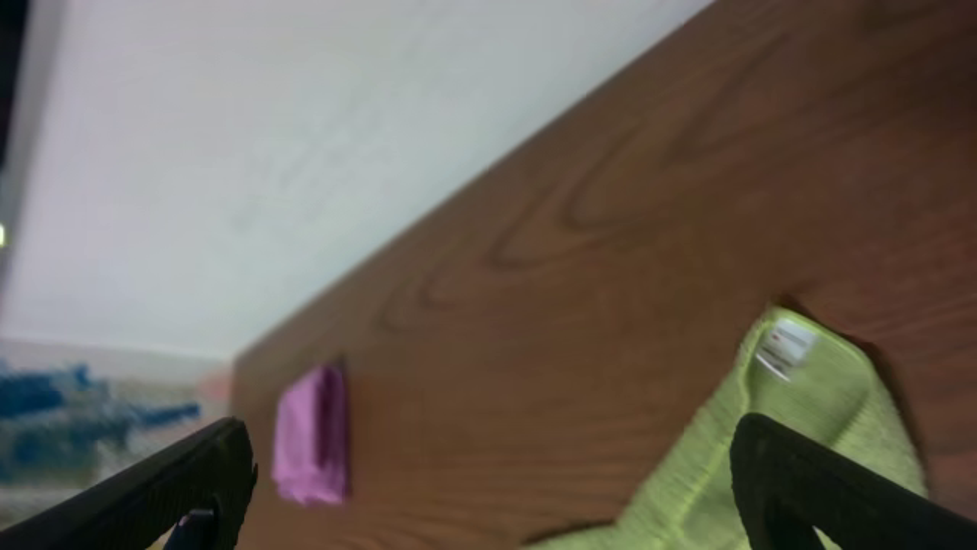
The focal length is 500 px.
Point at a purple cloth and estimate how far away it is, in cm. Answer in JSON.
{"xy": [310, 468], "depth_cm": 56.3}
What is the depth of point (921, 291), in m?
0.248
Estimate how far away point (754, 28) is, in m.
0.343
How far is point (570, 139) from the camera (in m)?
0.447
